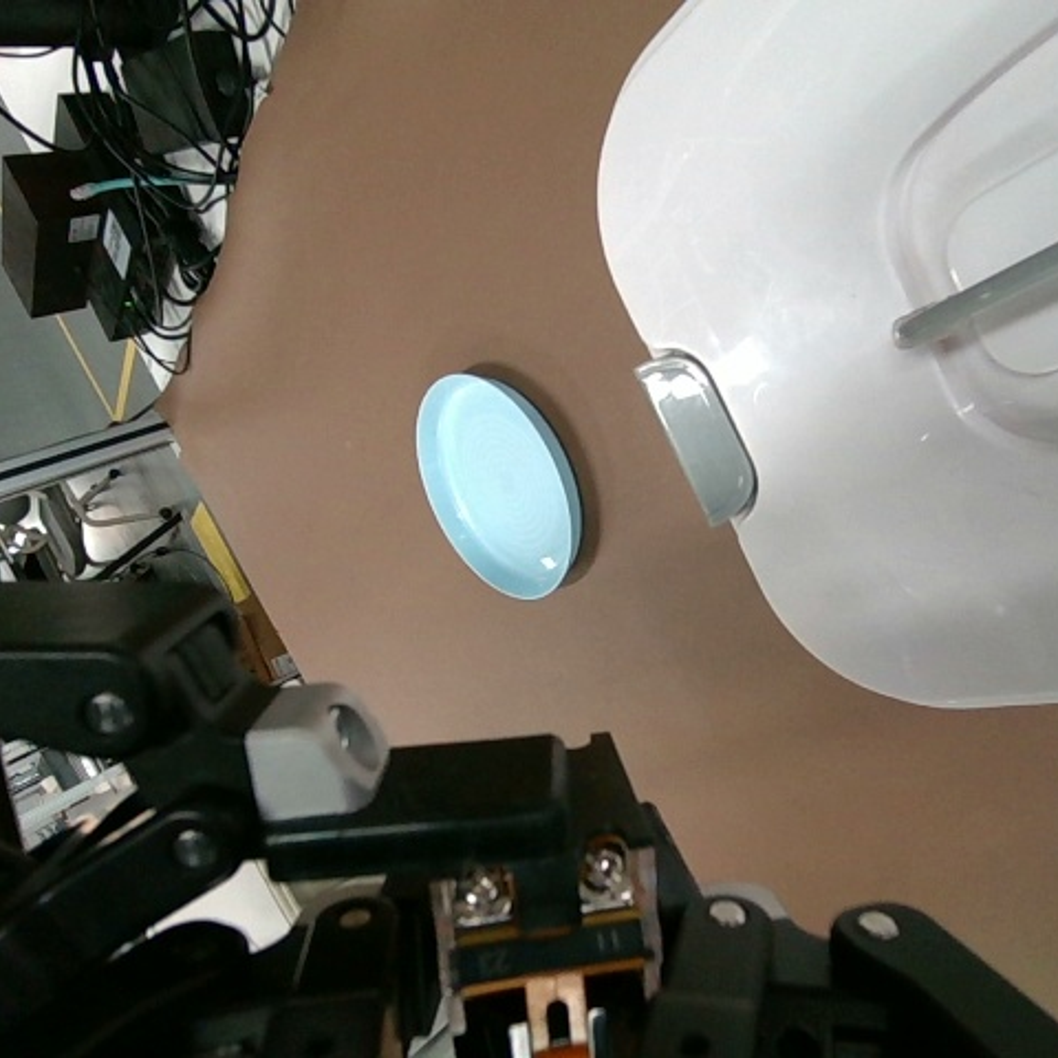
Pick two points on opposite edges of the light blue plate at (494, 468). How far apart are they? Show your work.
Actual size ≈ 18.3 cm
Edge pixels: (446, 376), (552, 589)
Size in the image = √((552 - 446)² + (589 - 376)²) = 238 px
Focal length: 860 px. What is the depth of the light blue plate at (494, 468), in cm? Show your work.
Distance from the camera = focal length × actual size / size in the image = 860 × 18.3 / 238 = 66.1 cm
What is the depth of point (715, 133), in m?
0.255
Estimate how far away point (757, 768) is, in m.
0.600
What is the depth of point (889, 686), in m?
0.294
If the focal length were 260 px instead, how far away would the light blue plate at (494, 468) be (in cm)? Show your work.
Distance from the camera = focal length × actual size / size in the image = 260 × 18.3 / 238 = 20.0 cm
